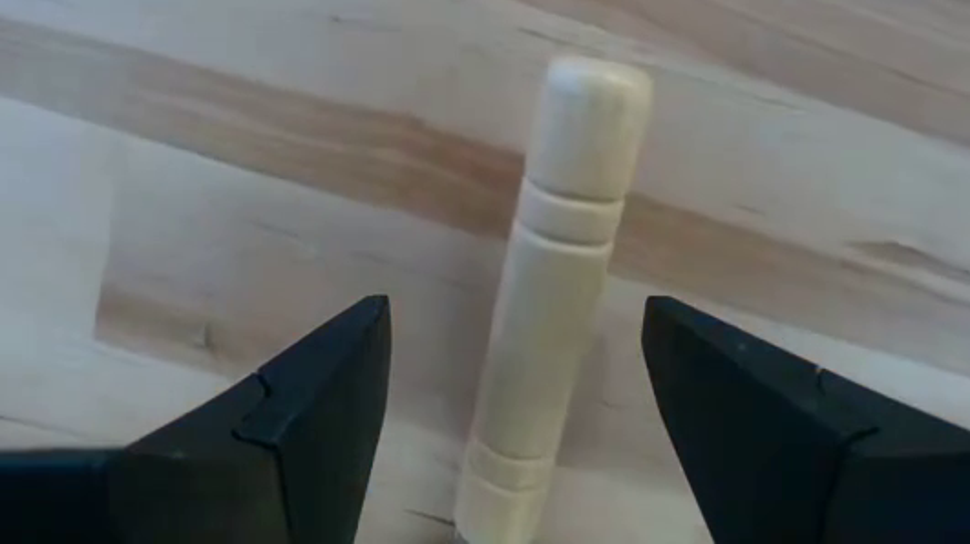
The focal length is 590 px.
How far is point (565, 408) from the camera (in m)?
0.106
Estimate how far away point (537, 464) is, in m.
0.106
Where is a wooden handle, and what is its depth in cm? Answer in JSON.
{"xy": [596, 97], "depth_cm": 8.6}
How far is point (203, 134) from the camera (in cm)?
10.3
